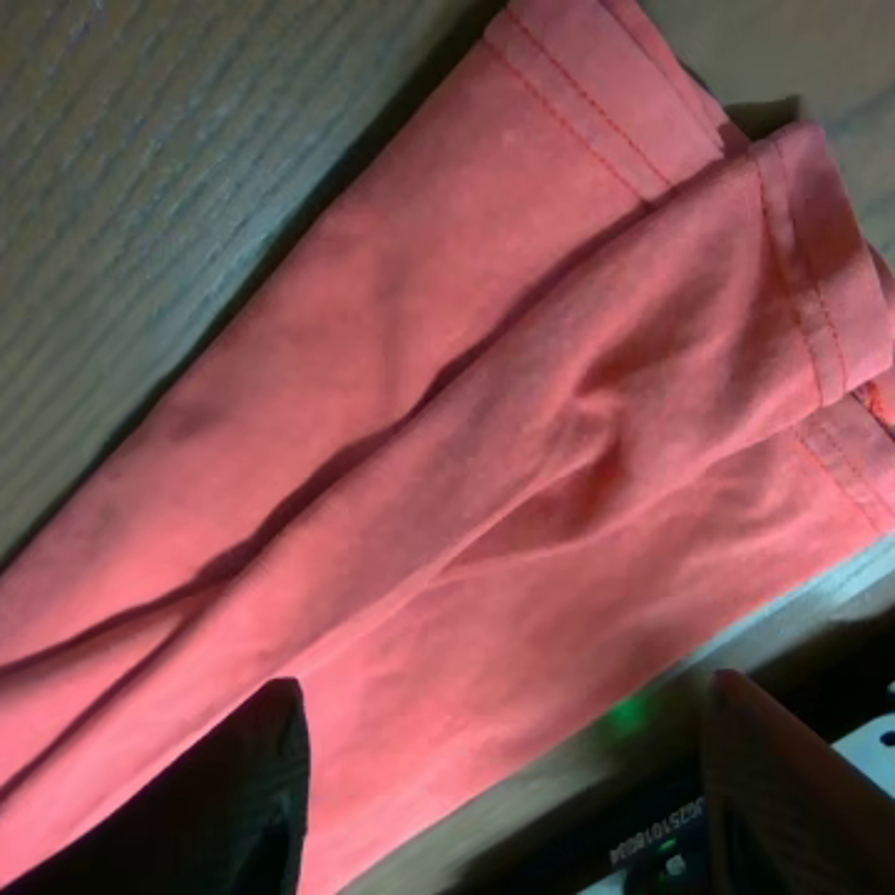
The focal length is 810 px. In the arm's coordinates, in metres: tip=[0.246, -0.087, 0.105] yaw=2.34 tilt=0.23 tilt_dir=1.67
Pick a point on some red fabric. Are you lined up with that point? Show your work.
Red fabric: at (515, 448)
Going straight down, the gripper lands at: (418, 349)
Offset right in the image ≈ 0.021 m
Offset up in the image ≈ -0.023 m
Image right, in the arm's axes = (cos(yaw), sin(yaw)) = (cos(2.34), sin(2.34)) = (-0.696, 0.718)
Image up, in the arm's axes = (-sin(yaw), cos(yaw)) = (-0.718, -0.696)
Move = offset right × image right + offset up × image up = 0.021 × (-0.696, 0.718) + (-0.023) × (-0.718, -0.696) = (0.002, 0.031) m
Goal = tip + move = (0.246, -0.087) + (0.002, 0.031) = (0.248, -0.056) m
Length of the move = √(0.002² + 0.031²) = 0.031 m
Lined up (within 0.02 m)? 0.031 ≥ 0.02, so no
